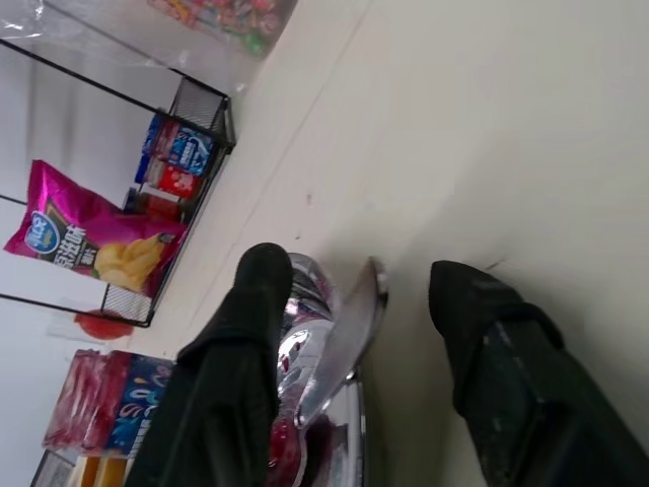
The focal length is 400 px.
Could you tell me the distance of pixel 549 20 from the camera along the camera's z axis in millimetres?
113

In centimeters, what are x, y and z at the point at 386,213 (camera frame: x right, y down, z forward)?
(2.5, -1.1, 14.7)

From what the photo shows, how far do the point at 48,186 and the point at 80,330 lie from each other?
28.5cm

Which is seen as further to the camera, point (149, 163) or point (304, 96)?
point (149, 163)

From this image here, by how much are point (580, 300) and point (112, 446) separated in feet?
0.76

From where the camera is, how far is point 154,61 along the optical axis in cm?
44.0

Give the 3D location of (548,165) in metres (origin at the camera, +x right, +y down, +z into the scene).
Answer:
(0.056, -0.019, 0.097)

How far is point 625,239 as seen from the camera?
0.253 ft

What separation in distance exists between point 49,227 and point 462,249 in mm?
495

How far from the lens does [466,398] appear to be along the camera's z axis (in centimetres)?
8.1

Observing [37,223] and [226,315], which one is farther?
[37,223]

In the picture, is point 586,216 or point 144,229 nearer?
point 586,216

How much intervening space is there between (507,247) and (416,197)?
0.04m

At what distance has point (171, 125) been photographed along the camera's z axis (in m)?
0.44

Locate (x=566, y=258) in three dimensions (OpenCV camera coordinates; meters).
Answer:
(0.053, 0.003, 0.085)

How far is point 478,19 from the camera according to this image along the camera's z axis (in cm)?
14.1

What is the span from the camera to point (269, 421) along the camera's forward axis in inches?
2.98

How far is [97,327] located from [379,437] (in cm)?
64.7

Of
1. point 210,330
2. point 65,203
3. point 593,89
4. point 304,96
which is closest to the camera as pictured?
point 210,330

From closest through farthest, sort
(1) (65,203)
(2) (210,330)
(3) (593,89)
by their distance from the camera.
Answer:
(2) (210,330) < (3) (593,89) < (1) (65,203)

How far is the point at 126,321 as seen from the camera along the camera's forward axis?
0.52 metres

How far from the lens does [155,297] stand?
53.7 cm
